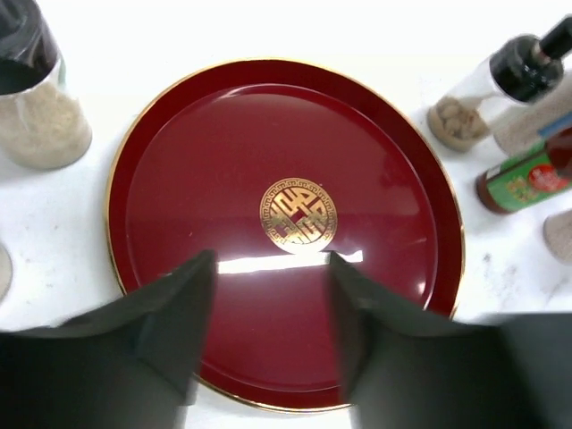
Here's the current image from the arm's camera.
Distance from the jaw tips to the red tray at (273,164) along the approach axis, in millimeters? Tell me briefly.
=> 156 millimeters from the fingertips.
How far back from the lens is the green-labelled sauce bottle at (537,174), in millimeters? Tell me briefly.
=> Its depth is about 313 millimeters.
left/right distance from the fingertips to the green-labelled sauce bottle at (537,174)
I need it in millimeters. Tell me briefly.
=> Around 240 millimeters right.
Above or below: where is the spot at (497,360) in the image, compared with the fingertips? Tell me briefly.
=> In the image, the spot at (497,360) is below the fingertips.
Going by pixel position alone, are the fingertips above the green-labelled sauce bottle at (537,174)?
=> No.
